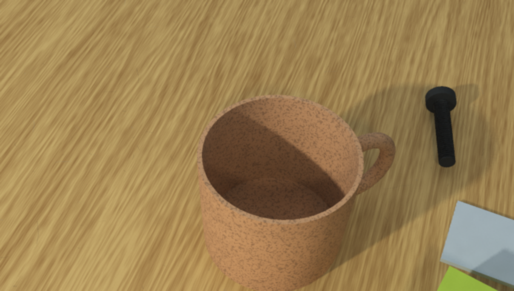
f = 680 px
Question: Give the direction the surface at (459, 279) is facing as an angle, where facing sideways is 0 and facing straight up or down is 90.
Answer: Approx. 90 degrees.

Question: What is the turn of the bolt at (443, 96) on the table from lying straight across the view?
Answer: Approx. 84 degrees.

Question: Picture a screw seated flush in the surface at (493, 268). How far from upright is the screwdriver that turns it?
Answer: Approx. 0 degrees.

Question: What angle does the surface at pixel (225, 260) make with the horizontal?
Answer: Approx. 88 degrees.

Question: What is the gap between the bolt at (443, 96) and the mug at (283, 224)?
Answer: Approx. 53 mm.

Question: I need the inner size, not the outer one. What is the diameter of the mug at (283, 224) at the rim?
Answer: Approx. 89 mm.

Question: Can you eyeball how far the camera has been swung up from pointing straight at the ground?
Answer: Approx. 40 degrees.

